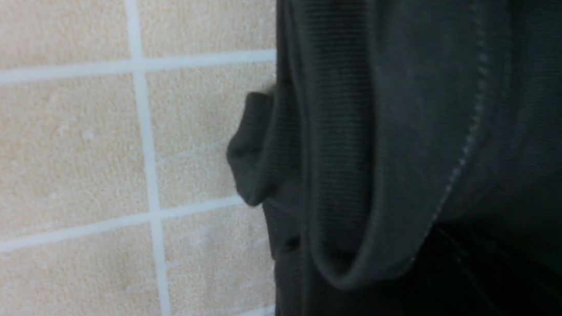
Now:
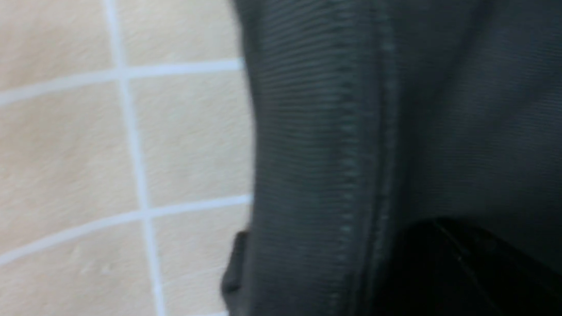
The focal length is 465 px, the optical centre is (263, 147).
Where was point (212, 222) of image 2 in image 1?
[183, 88]
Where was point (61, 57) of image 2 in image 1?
out of view
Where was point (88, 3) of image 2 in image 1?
out of view
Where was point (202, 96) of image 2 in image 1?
out of view
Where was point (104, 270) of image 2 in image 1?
[53, 143]
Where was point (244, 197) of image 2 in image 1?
[221, 58]
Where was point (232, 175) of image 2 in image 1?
[206, 27]
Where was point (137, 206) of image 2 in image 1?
[92, 60]
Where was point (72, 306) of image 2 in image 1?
[13, 191]
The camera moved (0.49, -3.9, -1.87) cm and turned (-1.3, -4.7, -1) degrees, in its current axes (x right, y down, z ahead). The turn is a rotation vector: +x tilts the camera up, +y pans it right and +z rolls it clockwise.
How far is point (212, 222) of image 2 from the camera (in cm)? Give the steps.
Match in image 1: (183, 88)
Lens distortion: small
Corrected for the turn = (183, 88) rotated by (1.3, 4.7, 1) degrees = (223, 77)
Shift in y = 77 - 222 = -145 px
Pixels from centre = 77 - 147 = -70 px
Depth = (focal length * move down - pixels from centre * move ahead) / shift = (465 * (-3.9) - (-70) * (-1.87)) / (-145) = (-1813.5 - 130.9) / (-145) = -1944.4 / (-145) = 13.4 cm
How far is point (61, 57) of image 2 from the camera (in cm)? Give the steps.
Match in image 1: out of view, so can't triangulate
Estimated depth ~ 10.9 cm
